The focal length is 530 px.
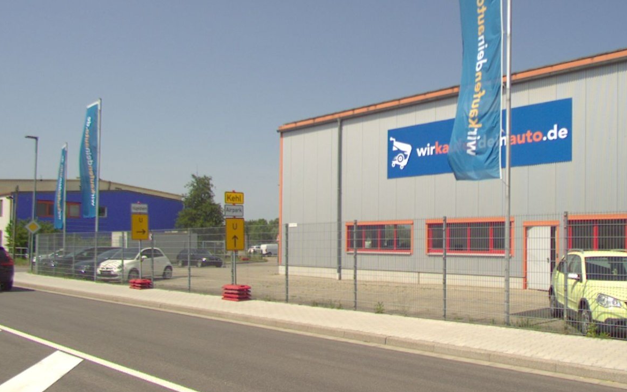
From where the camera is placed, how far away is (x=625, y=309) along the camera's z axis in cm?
804

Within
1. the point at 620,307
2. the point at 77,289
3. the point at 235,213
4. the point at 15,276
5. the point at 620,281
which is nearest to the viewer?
the point at 620,307

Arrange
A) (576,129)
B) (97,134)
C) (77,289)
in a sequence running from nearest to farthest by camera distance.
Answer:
(576,129)
(77,289)
(97,134)

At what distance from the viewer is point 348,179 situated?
24540mm

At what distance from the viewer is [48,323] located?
11406 mm

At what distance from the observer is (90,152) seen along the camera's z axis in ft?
83.6

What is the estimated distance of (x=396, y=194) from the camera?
22344 mm

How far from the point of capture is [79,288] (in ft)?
69.7

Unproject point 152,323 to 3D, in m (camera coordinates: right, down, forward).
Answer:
(-3.32, 2.60, 11.55)

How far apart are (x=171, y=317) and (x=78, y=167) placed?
597 inches

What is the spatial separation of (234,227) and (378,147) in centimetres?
986

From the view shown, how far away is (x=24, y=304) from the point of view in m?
15.9

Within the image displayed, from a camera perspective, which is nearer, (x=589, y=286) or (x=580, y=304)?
(x=589, y=286)

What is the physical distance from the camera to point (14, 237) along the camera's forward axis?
47775 mm

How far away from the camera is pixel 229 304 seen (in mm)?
14515

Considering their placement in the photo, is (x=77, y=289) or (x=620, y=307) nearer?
(x=620, y=307)

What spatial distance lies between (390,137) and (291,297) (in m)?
8.95

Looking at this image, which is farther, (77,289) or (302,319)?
(77,289)

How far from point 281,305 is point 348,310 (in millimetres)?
1959

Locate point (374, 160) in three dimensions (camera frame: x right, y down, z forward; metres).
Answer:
(2.73, -1.53, 23.37)

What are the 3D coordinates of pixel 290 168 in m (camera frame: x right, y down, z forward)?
(-1.06, -1.34, 27.70)

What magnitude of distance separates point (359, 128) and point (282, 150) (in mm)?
5562

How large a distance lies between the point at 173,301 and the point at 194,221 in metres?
49.4
